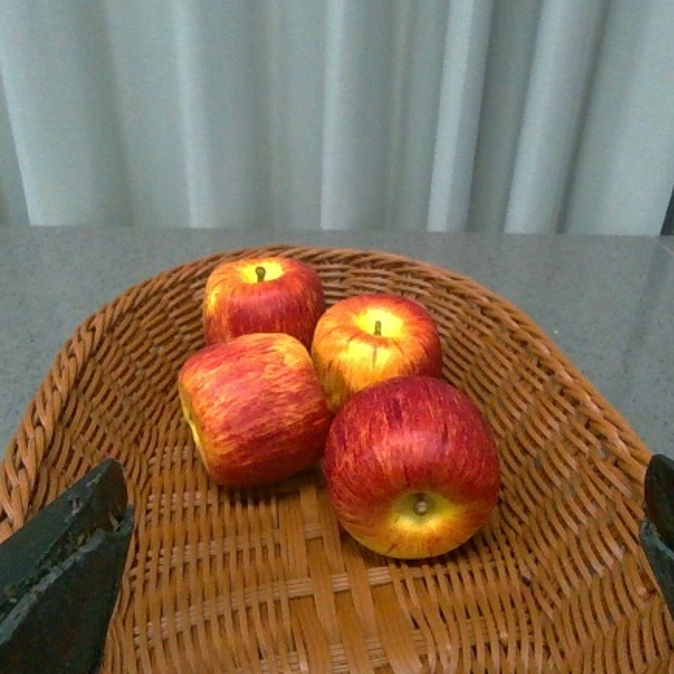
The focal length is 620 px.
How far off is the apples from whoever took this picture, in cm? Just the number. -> 22.1
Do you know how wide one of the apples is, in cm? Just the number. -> 6.6
